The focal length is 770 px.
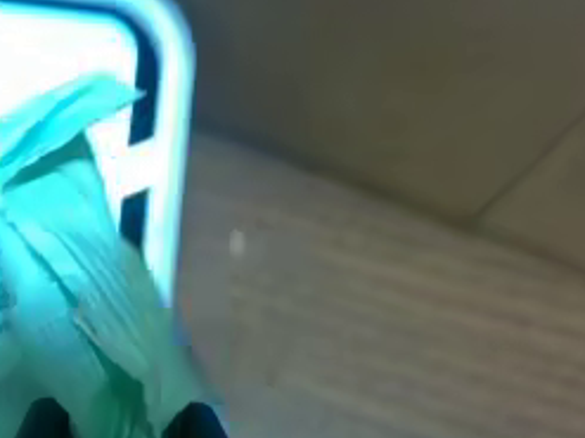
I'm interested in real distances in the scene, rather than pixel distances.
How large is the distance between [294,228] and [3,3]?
13.1 cm

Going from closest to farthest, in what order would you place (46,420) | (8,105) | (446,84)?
(46,420), (8,105), (446,84)

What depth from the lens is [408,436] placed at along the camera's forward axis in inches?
9.93

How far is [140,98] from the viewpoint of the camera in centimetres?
18.6

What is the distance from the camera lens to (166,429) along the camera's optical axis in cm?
8.5

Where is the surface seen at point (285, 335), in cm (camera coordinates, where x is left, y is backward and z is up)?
(0.4, -25.5, -3.7)

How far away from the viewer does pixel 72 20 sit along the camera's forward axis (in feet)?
0.60

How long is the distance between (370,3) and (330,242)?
90 millimetres

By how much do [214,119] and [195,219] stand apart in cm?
4.0

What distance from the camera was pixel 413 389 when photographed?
0.26 meters

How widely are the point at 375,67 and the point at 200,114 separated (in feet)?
0.24

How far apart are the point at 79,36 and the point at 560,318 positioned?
19.1 centimetres

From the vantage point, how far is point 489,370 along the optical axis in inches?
10.61

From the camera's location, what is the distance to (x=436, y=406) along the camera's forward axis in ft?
0.85

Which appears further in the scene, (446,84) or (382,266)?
(382,266)

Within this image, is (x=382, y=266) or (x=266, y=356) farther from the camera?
(x=382, y=266)

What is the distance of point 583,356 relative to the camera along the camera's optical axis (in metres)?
0.28

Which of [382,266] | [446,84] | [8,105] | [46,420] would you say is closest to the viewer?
[46,420]

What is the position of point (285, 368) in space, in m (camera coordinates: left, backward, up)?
(0.004, -0.250, -0.047)

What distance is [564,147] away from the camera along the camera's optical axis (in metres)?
0.25

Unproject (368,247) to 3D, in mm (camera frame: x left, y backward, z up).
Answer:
(-25, -277, -9)
